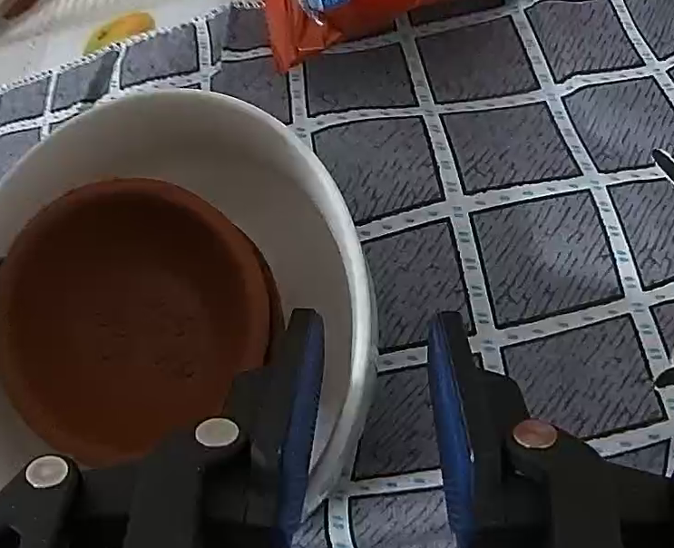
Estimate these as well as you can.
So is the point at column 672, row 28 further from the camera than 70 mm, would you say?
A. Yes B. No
A
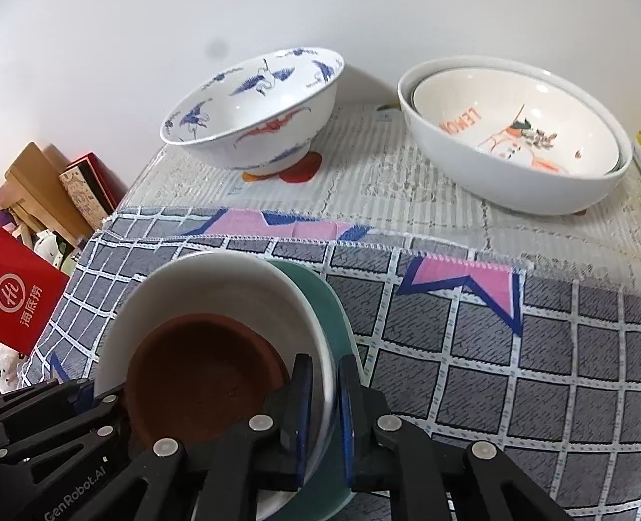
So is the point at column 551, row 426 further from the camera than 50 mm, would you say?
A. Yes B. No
A
